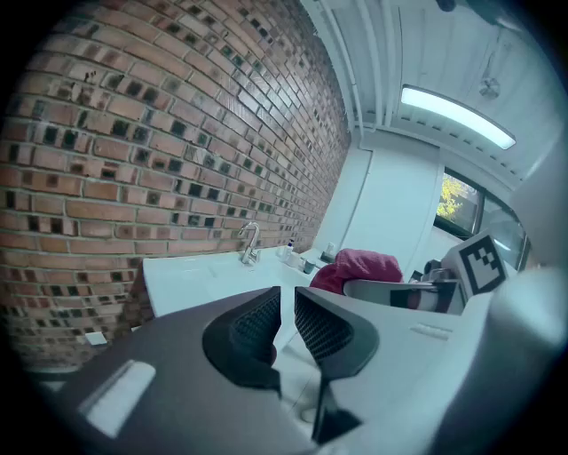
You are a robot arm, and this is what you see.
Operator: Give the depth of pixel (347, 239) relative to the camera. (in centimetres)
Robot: It's 167.1 centimetres away.
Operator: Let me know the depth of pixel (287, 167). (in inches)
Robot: About 31.7 inches.
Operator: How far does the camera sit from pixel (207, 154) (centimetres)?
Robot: 41.2 centimetres from the camera.
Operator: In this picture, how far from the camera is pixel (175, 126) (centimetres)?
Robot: 28.5 centimetres from the camera.
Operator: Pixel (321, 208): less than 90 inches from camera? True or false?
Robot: true
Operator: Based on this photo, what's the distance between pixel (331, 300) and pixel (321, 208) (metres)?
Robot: I get 1.648 metres.
